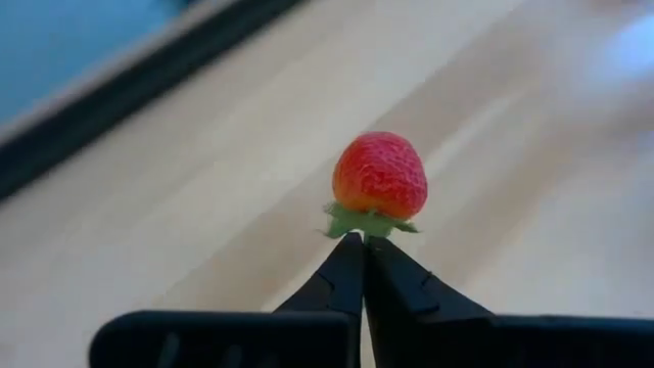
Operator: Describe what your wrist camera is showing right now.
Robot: A red strawberry with a green leafy top is at the tips of black gripper fingers. Behind it is a blurry, pale wood-like surface with light and tan bands. A dark diagonal edge with a blue area beyond it crosses the upper left.
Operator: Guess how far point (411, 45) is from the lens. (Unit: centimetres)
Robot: About 25.6 cm.
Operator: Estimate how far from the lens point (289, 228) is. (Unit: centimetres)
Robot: About 22.7 cm.
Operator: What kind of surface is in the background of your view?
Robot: A pale, wood-like surface
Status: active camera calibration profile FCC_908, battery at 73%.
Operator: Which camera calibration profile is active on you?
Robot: FCC_908
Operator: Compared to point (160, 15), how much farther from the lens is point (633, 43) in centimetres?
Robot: About 9.5 cm.
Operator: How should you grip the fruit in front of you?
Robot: Gently, with light pressure
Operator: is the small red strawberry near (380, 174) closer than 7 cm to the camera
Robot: No.
